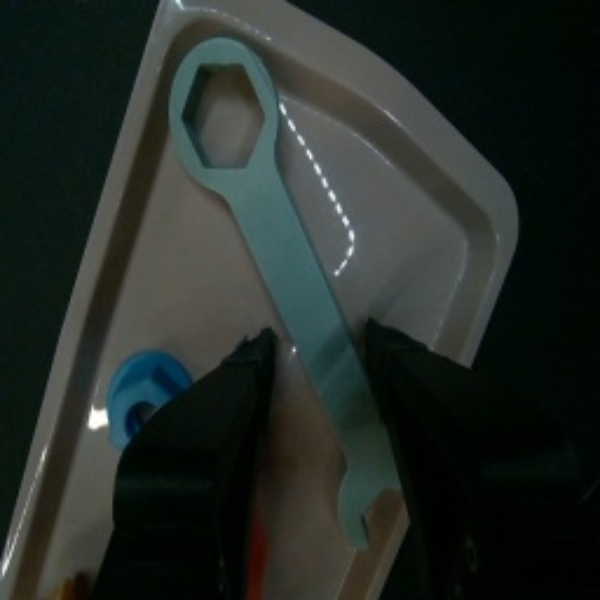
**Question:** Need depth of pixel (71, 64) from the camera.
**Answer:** 132 mm.

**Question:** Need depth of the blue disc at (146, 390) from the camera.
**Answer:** 133 mm.

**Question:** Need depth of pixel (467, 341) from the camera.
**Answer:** 145 mm.

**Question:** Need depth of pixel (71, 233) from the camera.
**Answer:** 140 mm.

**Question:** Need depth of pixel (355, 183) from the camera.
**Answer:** 144 mm.

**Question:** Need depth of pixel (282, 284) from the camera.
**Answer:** 133 mm.

